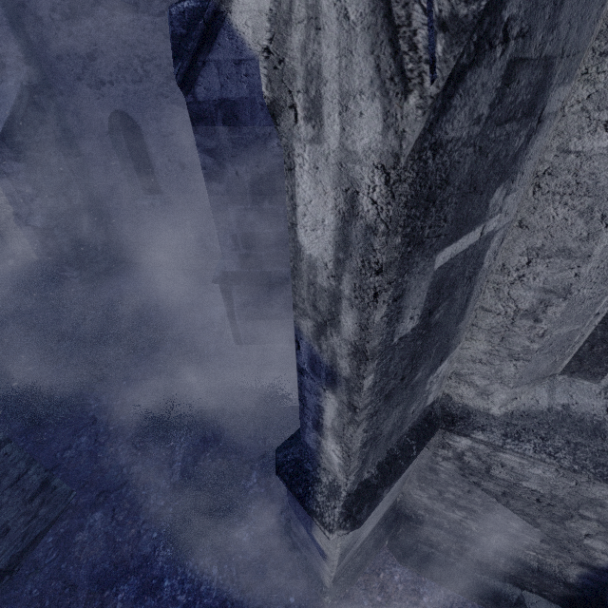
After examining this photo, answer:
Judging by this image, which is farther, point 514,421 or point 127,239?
point 127,239

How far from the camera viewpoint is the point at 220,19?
2.90 metres

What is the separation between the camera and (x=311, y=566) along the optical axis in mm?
3516

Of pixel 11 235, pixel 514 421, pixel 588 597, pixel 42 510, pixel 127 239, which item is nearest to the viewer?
pixel 514 421

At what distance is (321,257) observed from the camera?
1222 mm

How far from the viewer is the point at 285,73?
3.06 feet

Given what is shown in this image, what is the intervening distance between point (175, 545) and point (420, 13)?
5.44m

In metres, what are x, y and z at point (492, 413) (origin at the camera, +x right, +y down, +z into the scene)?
(1.63, 0.95, 2.62)

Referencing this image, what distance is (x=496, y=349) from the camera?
2275 mm

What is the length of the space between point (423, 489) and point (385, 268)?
3591mm

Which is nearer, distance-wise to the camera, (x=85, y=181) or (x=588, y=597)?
(x=588, y=597)

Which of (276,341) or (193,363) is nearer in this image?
(276,341)

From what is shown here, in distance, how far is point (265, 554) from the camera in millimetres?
3914

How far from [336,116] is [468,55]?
1.15ft

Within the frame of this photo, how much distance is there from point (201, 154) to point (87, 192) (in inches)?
257

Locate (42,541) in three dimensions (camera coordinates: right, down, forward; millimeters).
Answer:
(-3528, 3195, 4098)

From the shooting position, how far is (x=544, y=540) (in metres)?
3.14

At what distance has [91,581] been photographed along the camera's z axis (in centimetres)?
376

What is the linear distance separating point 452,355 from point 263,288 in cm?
309

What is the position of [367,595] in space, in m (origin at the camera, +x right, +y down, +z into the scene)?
(0.75, 3.43, 3.59)

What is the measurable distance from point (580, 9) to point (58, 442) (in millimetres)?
7412

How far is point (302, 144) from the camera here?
1036 mm

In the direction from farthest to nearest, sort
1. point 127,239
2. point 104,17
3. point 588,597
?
point 127,239
point 104,17
point 588,597
